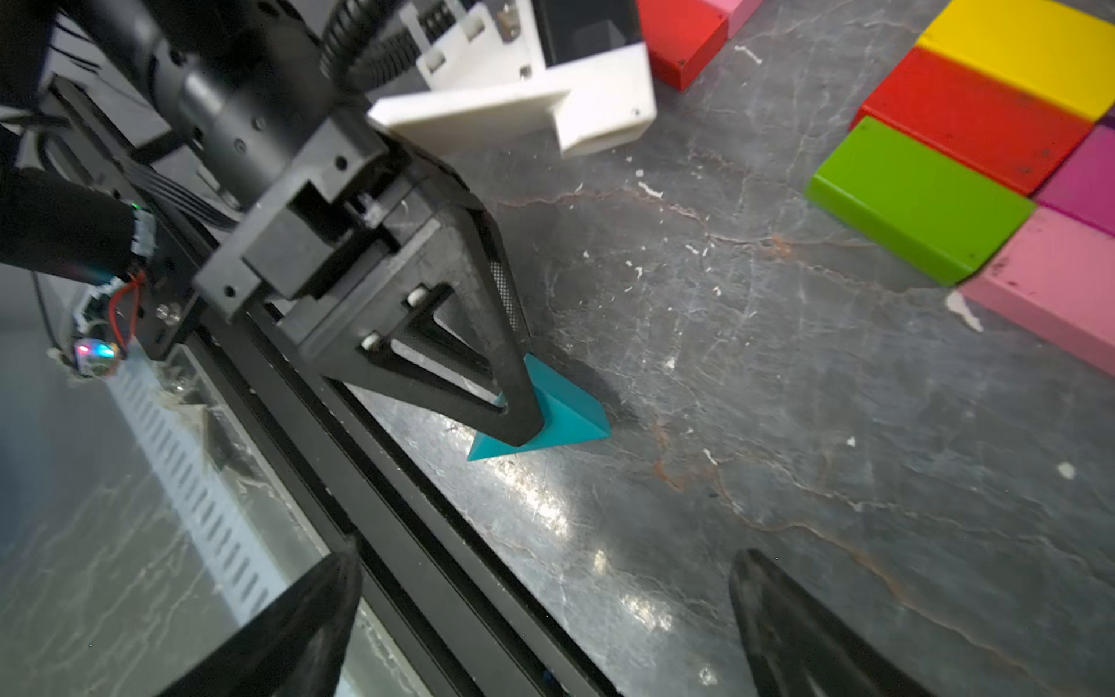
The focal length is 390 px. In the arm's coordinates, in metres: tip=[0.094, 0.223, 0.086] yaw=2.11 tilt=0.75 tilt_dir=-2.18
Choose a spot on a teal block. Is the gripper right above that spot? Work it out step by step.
Teal block: pixel (575, 415)
Going straight down, the gripper lands at: (613, 512)
Gap right in the picture: about -0.007 m
Gap up in the picture: about 0.038 m
Picture right, in the arm's axes = (cos(yaw), sin(yaw)) = (cos(2.11), sin(2.11)) = (-0.513, 0.858)
Picture up, in the arm's axes = (-sin(yaw), cos(yaw)) = (-0.858, -0.513)
Move = gap right * picture right + gap up * picture up = -0.007 * (-0.513, 0.858) + 0.038 * (-0.858, -0.513) = (-0.029, -0.026) m
Goal = tip + move = (0.094, 0.223) + (-0.029, -0.026) = (0.065, 0.197) m
Length of the move = sqrt((-0.029)^2 + (-0.026)^2) = 0.039 m
Lined up (within 0.02 m)? 0.039 >= 0.02, so no
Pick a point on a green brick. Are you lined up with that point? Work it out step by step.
Green brick: pixel (931, 209)
Going straight down, the gripper lands at: (613, 512)
Gap right in the picture: about 0.118 m
Gap up in the picture: about 0.105 m
Picture right, in the arm's axes = (cos(yaw), sin(yaw)) = (cos(2.11), sin(2.11)) = (-0.513, 0.858)
Picture up, in the arm's axes = (-sin(yaw), cos(yaw)) = (-0.858, -0.513)
Move = gap right * picture right + gap up * picture up = 0.118 * (-0.513, 0.858) + 0.105 * (-0.858, -0.513) = (-0.151, 0.047) m
Goal = tip + move = (0.094, 0.223) + (-0.151, 0.047) = (-0.057, 0.270) m
Length of the move = sqrt((-0.151)^2 + 0.047^2) = 0.158 m
Lined up (within 0.02 m)? 0.158 >= 0.02, so no
